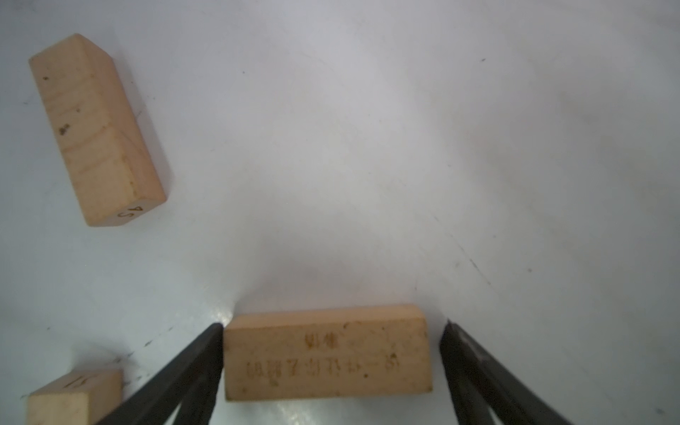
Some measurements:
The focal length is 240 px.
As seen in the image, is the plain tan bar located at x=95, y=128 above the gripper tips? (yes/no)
yes
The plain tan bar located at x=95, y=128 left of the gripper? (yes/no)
yes
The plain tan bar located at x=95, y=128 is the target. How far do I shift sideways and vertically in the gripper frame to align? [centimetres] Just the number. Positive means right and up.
-9.5, 6.9
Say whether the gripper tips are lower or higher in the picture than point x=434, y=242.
lower
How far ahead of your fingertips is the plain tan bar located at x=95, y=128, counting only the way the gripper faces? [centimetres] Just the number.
3.9
